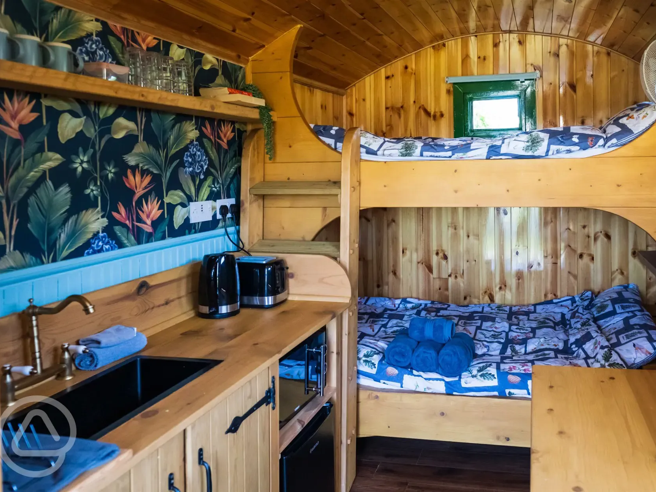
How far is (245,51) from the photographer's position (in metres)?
2.78

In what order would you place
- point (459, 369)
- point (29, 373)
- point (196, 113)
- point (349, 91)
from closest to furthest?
point (29, 373), point (196, 113), point (459, 369), point (349, 91)

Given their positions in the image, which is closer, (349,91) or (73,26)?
(73,26)

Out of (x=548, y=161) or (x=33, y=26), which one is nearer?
(x=33, y=26)

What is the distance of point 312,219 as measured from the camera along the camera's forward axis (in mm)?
2879

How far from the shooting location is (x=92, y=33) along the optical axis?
1.88 metres

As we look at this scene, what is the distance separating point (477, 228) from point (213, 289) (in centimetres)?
259

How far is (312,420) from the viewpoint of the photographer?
7.22ft

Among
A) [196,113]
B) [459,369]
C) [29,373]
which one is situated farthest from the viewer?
[459,369]

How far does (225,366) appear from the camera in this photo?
1661 millimetres

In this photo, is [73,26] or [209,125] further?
[209,125]

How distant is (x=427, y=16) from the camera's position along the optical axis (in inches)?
143

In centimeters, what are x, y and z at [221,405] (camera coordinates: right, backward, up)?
(-25, -150, -38)

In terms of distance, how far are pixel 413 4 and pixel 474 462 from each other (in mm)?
2338

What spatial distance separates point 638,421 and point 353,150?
154 cm

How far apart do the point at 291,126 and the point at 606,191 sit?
4.51 feet

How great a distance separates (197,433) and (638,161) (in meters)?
2.05

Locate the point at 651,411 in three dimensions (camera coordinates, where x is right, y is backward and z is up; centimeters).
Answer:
(82, -158, -42)

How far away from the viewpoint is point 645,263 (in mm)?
3435

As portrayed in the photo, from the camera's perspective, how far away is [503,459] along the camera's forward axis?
2.95 m

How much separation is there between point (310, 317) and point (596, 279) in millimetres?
2684

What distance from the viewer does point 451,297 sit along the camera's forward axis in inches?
176

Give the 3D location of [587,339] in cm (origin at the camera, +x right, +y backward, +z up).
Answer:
(126, -302, -45)
